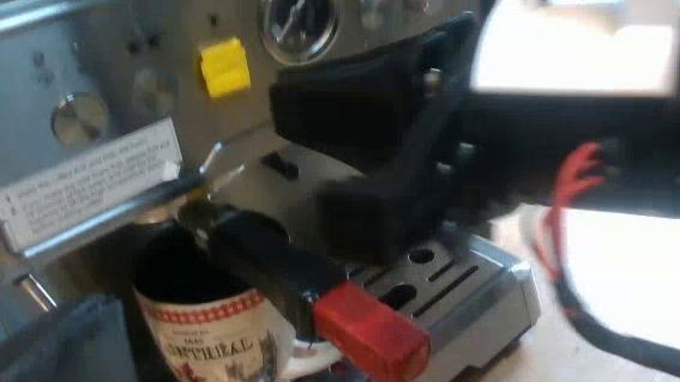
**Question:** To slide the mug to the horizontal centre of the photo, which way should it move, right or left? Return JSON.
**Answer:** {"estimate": "right"}

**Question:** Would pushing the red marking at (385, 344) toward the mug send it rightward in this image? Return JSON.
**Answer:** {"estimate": "no"}

